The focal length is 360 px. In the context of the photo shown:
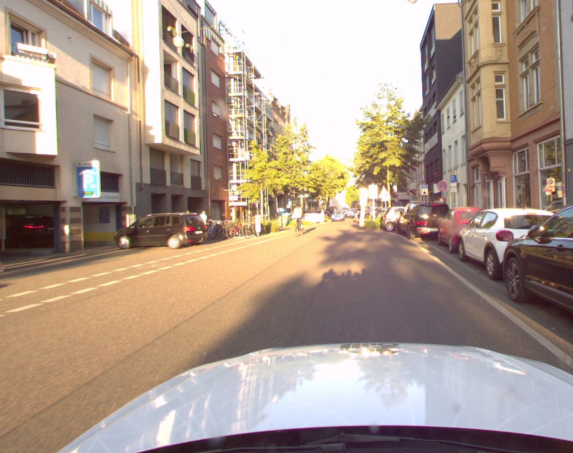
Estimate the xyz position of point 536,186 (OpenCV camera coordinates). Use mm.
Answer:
(10183, -1569, 12910)

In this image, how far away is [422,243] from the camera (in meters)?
14.2

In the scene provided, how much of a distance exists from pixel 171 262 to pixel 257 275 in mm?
5294

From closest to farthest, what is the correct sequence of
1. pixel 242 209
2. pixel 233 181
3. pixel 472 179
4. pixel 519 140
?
pixel 519 140 → pixel 472 179 → pixel 233 181 → pixel 242 209

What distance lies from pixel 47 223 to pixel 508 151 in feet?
74.6

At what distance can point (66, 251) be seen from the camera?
1838 centimetres

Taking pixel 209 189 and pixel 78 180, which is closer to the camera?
pixel 78 180

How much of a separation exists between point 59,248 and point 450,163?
2579cm

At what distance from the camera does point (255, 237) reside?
23.0 meters

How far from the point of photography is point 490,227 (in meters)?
7.07

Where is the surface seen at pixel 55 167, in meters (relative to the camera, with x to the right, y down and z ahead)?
(-9.51, -2.57, 17.85)

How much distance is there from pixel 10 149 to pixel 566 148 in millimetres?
19954

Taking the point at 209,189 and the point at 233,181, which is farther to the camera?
the point at 233,181

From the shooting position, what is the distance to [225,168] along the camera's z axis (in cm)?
3557

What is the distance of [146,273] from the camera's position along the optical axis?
11132 millimetres

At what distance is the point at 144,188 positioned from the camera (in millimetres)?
23745

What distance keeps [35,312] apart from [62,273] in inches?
227

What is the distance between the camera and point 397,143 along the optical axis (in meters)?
26.5

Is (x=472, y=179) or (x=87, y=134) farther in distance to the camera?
(x=472, y=179)

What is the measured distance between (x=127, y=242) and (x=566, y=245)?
1876cm

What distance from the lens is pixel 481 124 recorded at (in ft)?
53.3

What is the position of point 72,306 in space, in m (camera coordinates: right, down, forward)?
(-3.69, 1.38, 7.60)

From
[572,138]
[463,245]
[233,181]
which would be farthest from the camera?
[233,181]
